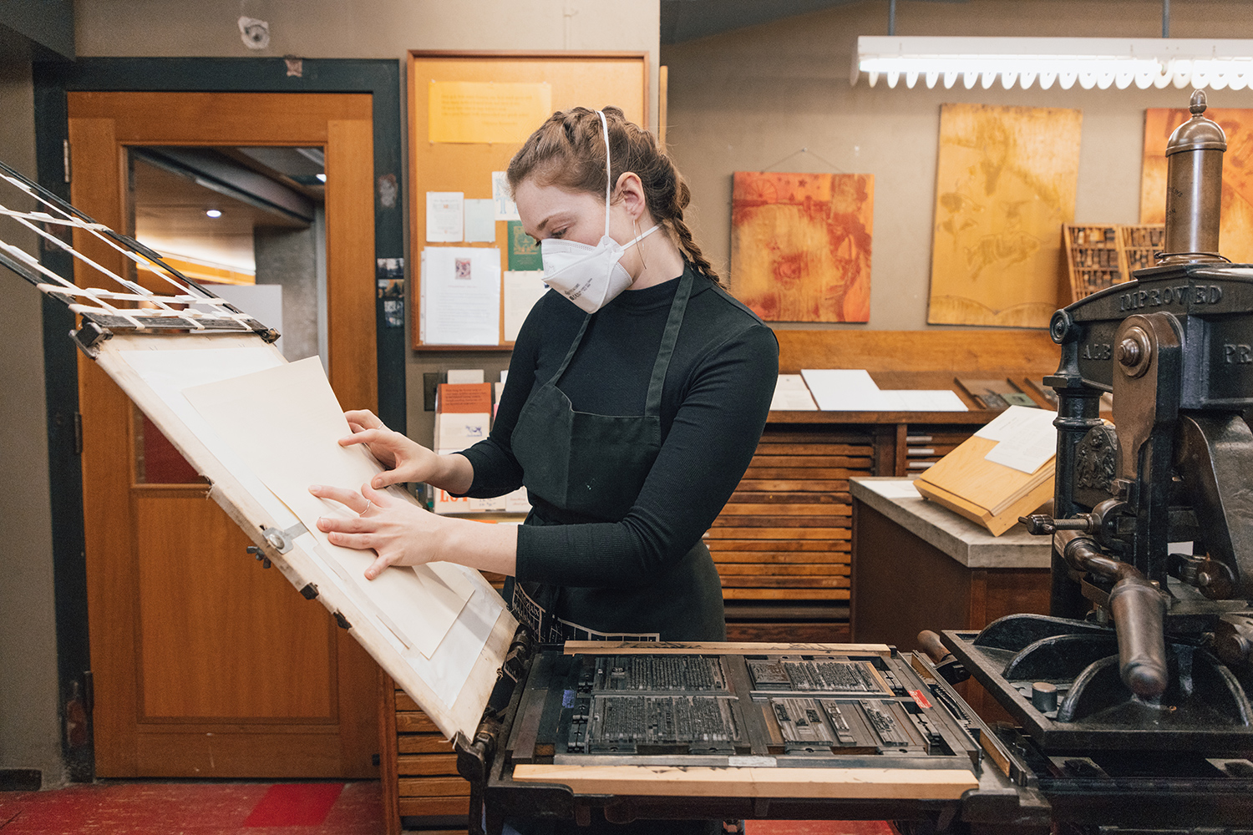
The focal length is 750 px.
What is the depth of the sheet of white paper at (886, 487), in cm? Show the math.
Opposite edges: (858, 480), (921, 497)
Real span ≈ 21.7 cm
Span in pixels = √((921 - 858)² + (497 - 480)²) = 65 px
Depth = focal length · real span / span in pixels = 750 · 21.7 / 65 = 250.4 cm
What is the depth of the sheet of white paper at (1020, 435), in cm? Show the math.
Opposite edges: (973, 435), (1056, 435)
Real span ≈ 21.8 cm
Span in pixels = 1056 - 973 = 83 px
Depth = focal length · real span / span in pixels = 750 · 21.8 / 83 = 197.0 cm
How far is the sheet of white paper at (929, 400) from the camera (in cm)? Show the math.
Opposite edges: (885, 400), (961, 400)
Real span ≈ 35.2 cm
Span in pixels = 961 - 885 = 76 px
Depth = focal length · real span / span in pixels = 750 · 35.2 / 76 = 347.4 cm
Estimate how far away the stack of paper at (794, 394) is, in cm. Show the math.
Opposite edges: (770, 409), (818, 409)
Real span ≈ 22.1 cm
Span in pixels = 818 - 770 = 48 px
Depth = focal length · real span / span in pixels = 750 · 22.1 / 48 = 345.3 cm
